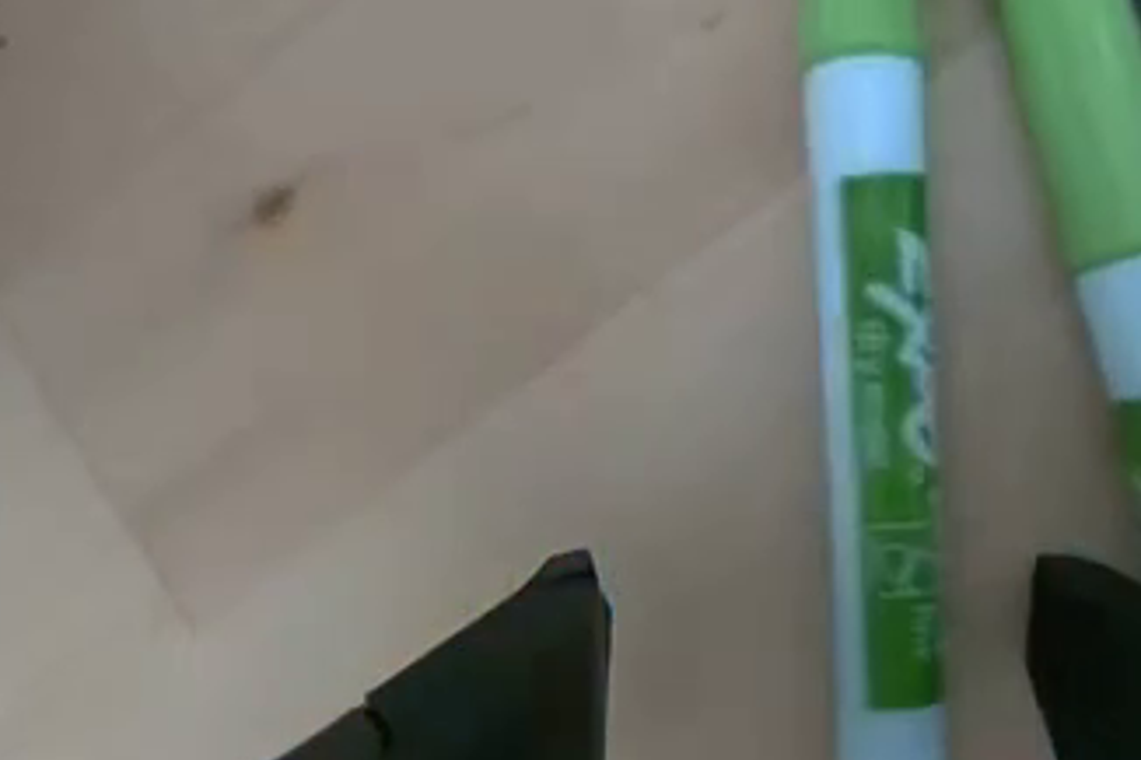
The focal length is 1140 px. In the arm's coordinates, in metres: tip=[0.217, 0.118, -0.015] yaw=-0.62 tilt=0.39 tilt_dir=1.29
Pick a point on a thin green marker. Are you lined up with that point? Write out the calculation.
Thin green marker: at (873, 422)
Where the gripper would land: (814, 592)
Error right in the picture ~ 0.006 m
Error up in the picture ~ 0.016 m
Picture right, in the arm's axes = (cos(yaw), sin(yaw)) = (cos(-0.62), sin(-0.62)) = (0.814, -0.581)
Picture up, in the arm's axes = (-sin(yaw), cos(yaw)) = (0.581, 0.814)
Move = error right * picture right + error up * picture up = 0.006 * (0.814, -0.581) + 0.016 * (0.581, 0.814) = (0.014, 0.010) m
Goal = tip + move = (0.217, 0.118) + (0.014, 0.010) = (0.231, 0.128) m
Distance to move = sqrt(0.014**2 + 0.010**2) = 0.017 m
Lined up (within 0.02 m)? 0.017 < 0.02, so yes
